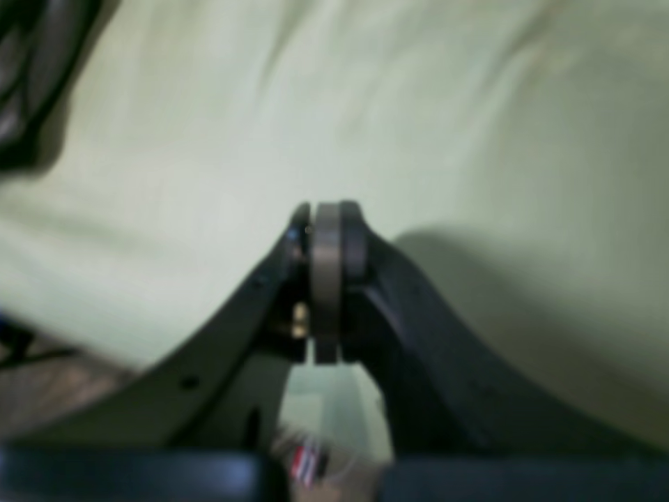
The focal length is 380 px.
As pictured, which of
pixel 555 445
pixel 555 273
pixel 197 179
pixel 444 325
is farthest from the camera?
pixel 197 179

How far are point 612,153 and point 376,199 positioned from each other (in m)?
0.084

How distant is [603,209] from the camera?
5.20 inches

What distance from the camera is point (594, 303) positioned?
0.430 feet

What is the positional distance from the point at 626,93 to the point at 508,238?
6.4 cm

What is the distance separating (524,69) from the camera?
143mm

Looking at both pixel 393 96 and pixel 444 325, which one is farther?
pixel 393 96

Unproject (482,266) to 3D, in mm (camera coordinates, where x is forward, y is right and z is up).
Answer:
(143, 55, -6)

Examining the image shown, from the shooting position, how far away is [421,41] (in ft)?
0.509

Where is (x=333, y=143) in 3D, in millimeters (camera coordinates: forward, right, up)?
(164, 0, 46)

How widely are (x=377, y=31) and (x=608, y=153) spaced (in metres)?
0.101

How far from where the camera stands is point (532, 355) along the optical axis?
136mm

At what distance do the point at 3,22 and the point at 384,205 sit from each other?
9.83 inches

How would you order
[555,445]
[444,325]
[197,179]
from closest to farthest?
1. [555,445]
2. [444,325]
3. [197,179]

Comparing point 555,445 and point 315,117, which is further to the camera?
point 315,117

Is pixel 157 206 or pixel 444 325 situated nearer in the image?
pixel 444 325

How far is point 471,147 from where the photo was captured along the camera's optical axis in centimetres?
14.6

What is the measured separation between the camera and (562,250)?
0.135 meters

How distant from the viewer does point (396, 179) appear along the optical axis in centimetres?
15.4

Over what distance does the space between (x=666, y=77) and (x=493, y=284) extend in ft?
0.296

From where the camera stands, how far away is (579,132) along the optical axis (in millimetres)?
136

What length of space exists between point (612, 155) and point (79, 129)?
250 mm

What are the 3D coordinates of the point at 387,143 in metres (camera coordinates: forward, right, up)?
(0.157, 0.022, 0.044)
